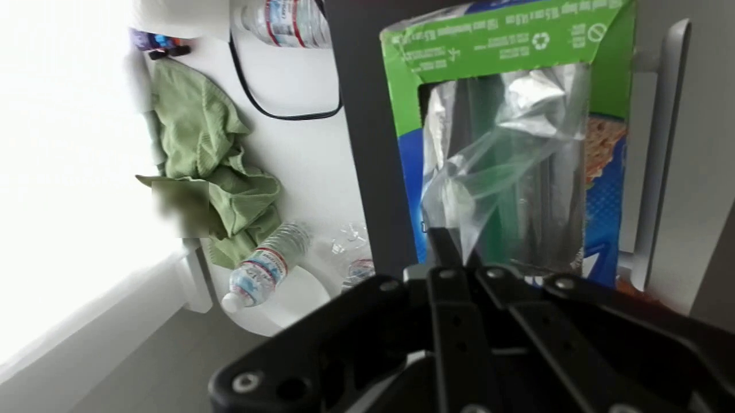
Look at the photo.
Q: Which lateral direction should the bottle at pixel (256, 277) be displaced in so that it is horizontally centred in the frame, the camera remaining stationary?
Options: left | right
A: right
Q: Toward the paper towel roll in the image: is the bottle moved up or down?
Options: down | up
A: up
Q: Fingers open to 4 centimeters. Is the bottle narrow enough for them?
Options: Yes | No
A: No
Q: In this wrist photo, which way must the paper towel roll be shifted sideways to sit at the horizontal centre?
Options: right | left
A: right
